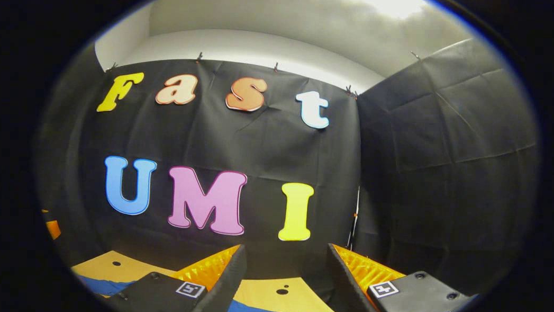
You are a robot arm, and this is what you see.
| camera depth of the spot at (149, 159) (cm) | 64 |
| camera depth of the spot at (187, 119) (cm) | 74 |
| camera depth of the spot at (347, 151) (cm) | 93 |
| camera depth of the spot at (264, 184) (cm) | 75 |
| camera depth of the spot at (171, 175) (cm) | 66 |
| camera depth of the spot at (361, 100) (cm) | 103 |
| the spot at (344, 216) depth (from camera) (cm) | 82 |
